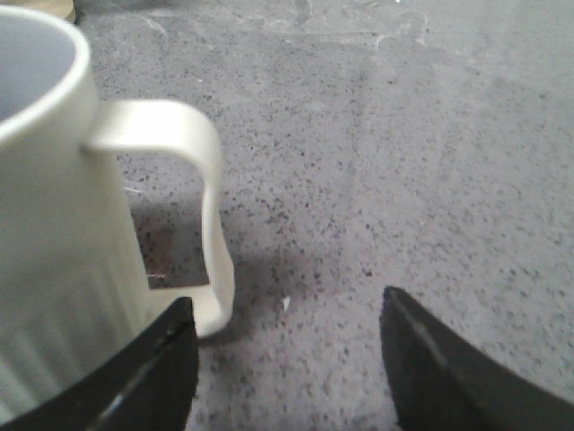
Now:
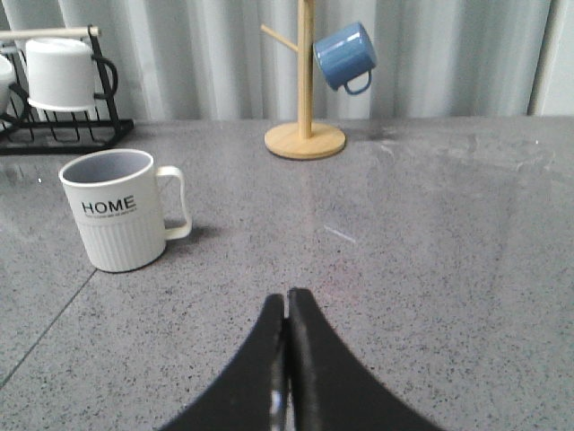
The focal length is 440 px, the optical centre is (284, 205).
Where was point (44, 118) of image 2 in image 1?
out of view
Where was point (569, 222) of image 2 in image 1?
[484, 145]
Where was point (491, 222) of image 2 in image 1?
[347, 166]
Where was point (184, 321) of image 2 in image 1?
out of view
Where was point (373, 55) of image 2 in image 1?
out of view
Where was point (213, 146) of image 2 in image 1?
out of view
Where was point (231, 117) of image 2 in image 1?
out of view
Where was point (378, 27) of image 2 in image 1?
out of view
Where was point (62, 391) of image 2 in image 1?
out of view
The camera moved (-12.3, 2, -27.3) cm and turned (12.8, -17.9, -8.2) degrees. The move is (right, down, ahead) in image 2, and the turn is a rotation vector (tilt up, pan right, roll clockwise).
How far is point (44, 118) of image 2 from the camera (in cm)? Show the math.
In image 1: out of view, so can't triangulate
Estimated depth ≈ 81.3 cm
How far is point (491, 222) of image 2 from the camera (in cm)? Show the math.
In image 1: (347, 166)
Lens distortion: small
Without the rotation = (347, 166) rotated by (-12.8, 17.9, 8.2) degrees = (499, 288)
Parallax in y = 288 − 222 = 66 px
Pixels from centre = 288 − 205 = 83 px
Depth = (focal length × move down − pixels from centre × move ahead) / parallax = (440 × 2 − 83 × (-27.3)) / 66 = (880 − (-2265.9)) / 66 = 3145.9 / 66 = 47.7 cm
